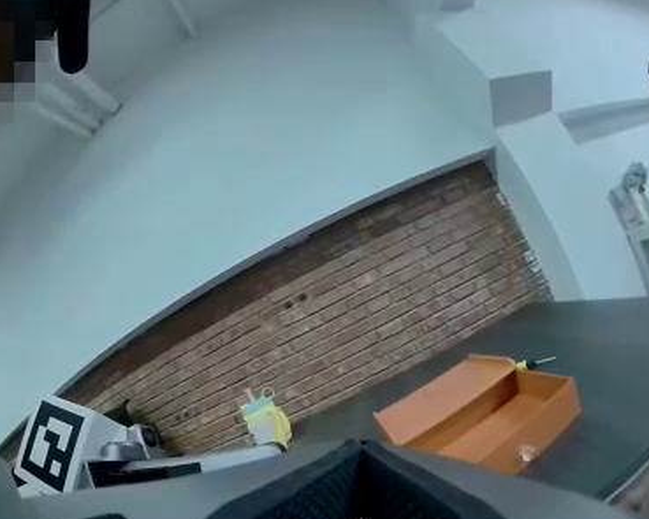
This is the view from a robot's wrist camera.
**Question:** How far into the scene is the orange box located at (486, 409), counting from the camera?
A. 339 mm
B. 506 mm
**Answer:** A

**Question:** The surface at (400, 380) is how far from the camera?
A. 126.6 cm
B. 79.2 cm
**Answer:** B

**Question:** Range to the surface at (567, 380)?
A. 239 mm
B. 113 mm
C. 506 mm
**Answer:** A

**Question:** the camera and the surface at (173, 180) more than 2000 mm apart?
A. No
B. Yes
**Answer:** A

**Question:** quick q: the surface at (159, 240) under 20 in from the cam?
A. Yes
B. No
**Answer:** B

